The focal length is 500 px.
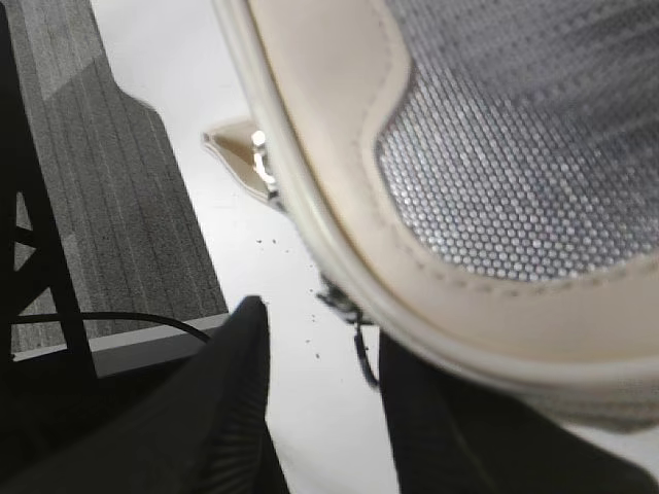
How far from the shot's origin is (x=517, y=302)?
72 mm

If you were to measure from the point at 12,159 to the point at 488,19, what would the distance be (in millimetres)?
396

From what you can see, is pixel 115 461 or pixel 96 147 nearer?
pixel 115 461

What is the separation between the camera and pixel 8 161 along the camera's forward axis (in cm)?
38.2

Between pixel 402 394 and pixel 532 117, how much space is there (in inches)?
2.21

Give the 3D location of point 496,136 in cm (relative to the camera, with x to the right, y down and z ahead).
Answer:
(2.7, -1.5, 8.3)

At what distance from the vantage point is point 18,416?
32.9 centimetres

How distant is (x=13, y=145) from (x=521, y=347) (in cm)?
41.7

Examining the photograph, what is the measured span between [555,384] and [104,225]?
1.338 m

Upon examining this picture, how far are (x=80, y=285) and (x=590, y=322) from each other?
1349 mm

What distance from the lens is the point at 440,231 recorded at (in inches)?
3.15

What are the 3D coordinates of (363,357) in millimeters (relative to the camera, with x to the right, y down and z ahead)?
(14, 56, 218)

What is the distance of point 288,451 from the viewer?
8.73 inches

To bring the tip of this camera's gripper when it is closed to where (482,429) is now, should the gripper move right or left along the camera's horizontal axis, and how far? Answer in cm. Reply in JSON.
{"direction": "right", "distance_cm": 2.1}

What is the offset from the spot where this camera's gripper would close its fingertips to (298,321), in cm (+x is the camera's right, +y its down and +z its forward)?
(-1.5, 1.8, 11.6)

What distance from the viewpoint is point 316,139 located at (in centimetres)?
9.4

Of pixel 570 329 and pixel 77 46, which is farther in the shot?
pixel 77 46

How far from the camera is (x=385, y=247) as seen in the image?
3.24 inches

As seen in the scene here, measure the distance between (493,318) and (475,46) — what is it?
0.049 m

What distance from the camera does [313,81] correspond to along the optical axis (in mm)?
99

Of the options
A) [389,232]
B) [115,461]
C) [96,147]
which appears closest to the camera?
[115,461]

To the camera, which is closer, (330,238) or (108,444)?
(108,444)

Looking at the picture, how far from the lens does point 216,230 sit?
274 mm

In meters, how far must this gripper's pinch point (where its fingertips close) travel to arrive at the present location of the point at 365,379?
0.104

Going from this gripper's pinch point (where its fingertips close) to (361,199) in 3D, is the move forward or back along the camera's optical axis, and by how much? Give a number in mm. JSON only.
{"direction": "back", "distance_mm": 34}

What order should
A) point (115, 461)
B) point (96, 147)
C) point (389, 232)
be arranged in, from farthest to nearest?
point (96, 147) > point (389, 232) > point (115, 461)

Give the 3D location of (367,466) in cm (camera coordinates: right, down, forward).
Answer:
(1.4, 9.7, 20.6)
